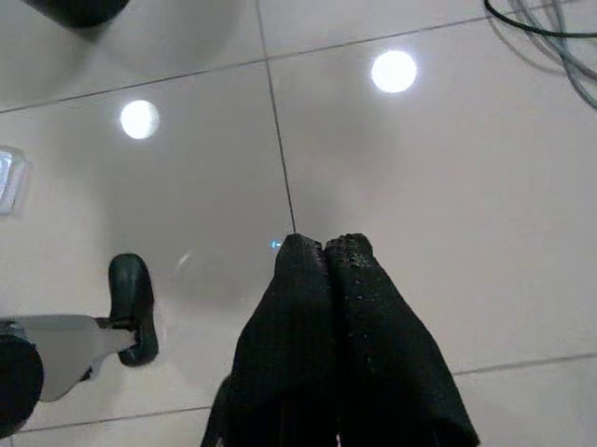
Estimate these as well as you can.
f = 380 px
Calculate the distance from point (x=417, y=173) to point (x=140, y=112).
[A] 47.4 centimeters
[B] 24.2 centimeters
[A]
Could you estimate how far point (x=140, y=112) is from the camera?
[A] 63.0 centimeters
[B] 43.5 centimeters
[C] 91.2 centimeters
[D] 132.0 centimeters
[A]
How far from the camera would you say point (x=318, y=110) is?
[A] 14.3 centimeters
[B] 29.8 centimeters
[C] 62.2 centimeters
[C]
How far does point (x=330, y=81) sit from point (x=159, y=92)?
[A] 19.7 centimeters
[B] 28.9 centimeters
[B]
depth of point (x=330, y=81)
[A] 20.4 centimeters
[B] 35.6 centimeters
[C] 108.7 centimeters
[D] 62.2 centimeters
[D]
